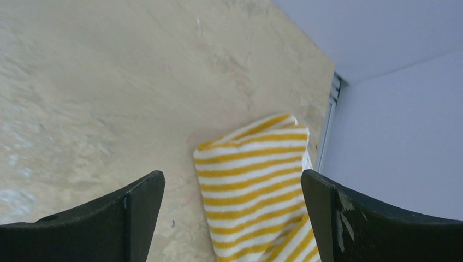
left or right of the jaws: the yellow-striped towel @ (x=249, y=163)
right

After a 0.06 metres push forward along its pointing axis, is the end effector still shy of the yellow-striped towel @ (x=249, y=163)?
yes

